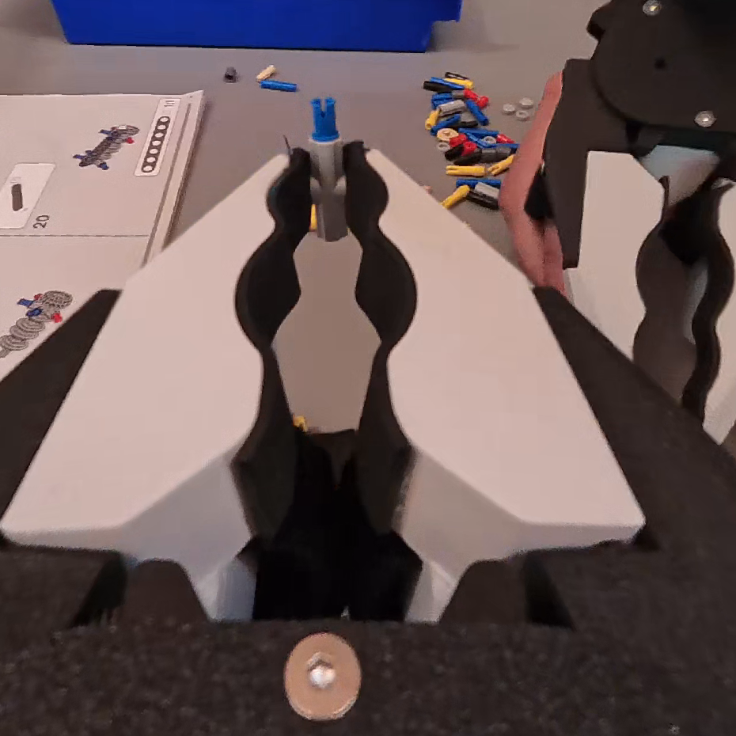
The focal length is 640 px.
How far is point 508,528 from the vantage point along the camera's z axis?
0.070 metres

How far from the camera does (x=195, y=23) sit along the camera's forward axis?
1.320 ft

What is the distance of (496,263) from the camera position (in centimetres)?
10.1

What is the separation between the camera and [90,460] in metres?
0.073

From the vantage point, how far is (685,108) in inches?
7.90

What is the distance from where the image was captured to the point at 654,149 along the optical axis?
0.219 metres

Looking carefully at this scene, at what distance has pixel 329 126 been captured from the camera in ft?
0.427

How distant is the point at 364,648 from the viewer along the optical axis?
5.8 centimetres

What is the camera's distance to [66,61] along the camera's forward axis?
401 millimetres
